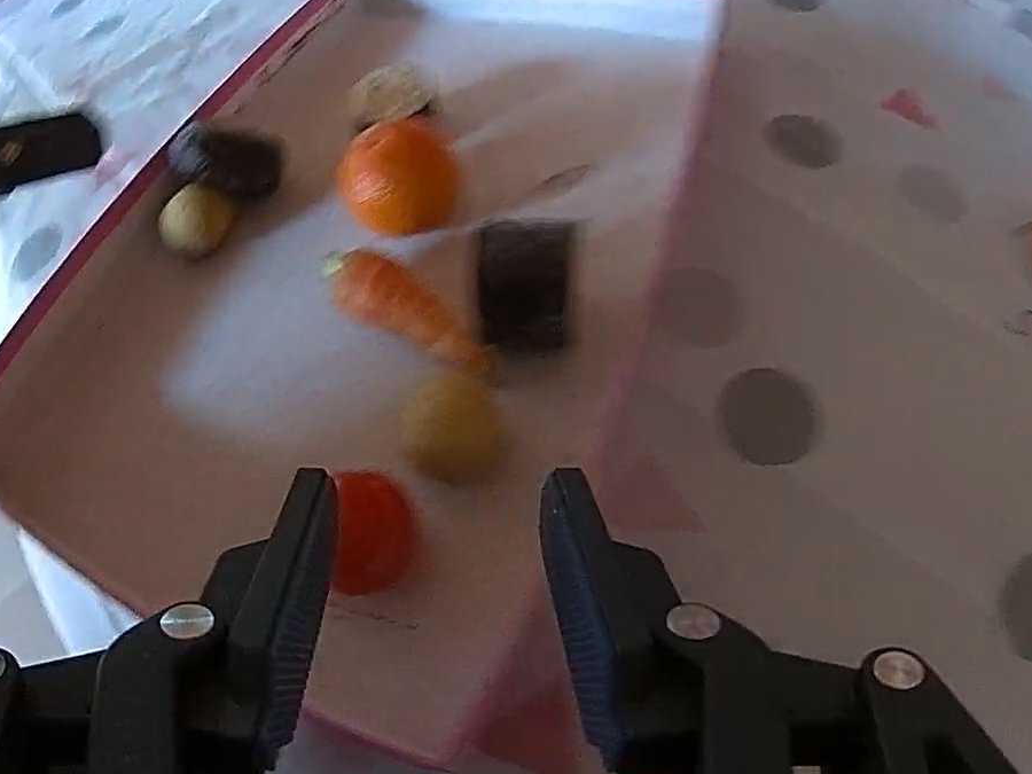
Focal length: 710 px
Operator: Which side of the small orange at pixel (398, 174), left or right in the camera view, faces away from the dark lumpy fruit at pixel (239, 164)?
Options: right | left
Robot: right
Operator: If the camera turned away from the dark lumpy fruit at pixel (239, 164) by mistake, from which edge of the view would the dark lumpy fruit at pixel (239, 164) leave, left or right?
Options: right | left
Robot: left
